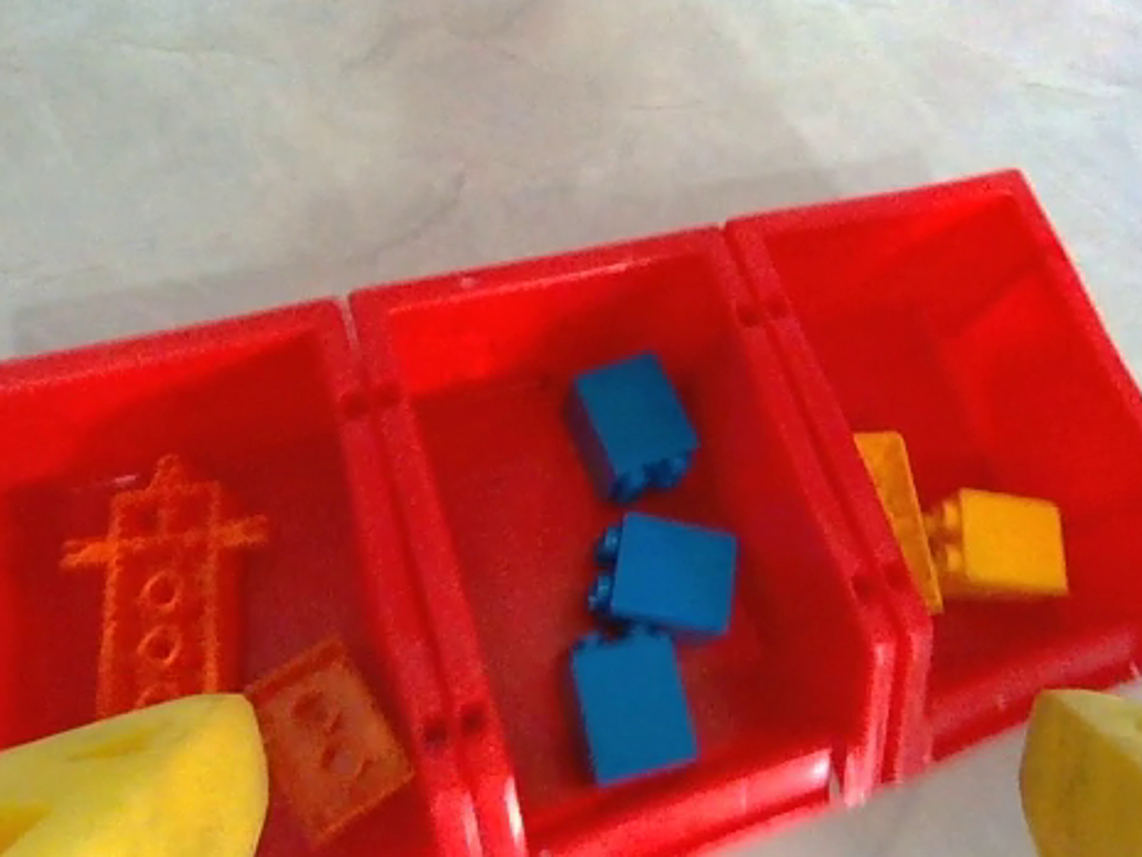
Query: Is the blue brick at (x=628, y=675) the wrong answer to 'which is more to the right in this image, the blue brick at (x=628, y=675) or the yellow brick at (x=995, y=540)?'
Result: Yes
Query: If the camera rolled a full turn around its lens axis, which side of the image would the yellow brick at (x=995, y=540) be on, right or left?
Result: Right
